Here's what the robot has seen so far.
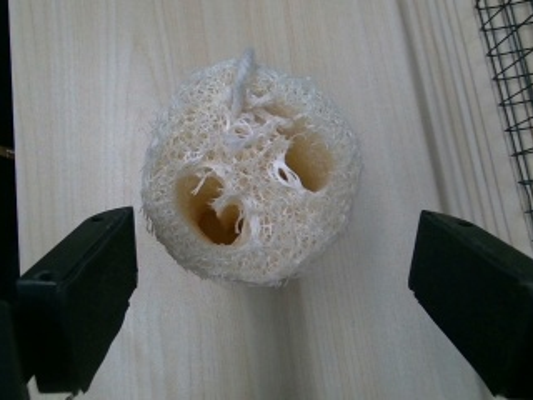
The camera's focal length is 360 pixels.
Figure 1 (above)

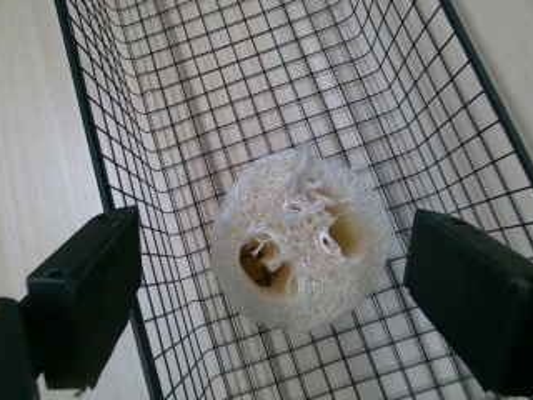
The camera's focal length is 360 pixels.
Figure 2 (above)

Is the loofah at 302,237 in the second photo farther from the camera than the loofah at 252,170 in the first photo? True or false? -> true
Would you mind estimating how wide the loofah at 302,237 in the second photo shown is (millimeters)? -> approximately 58 millimetres
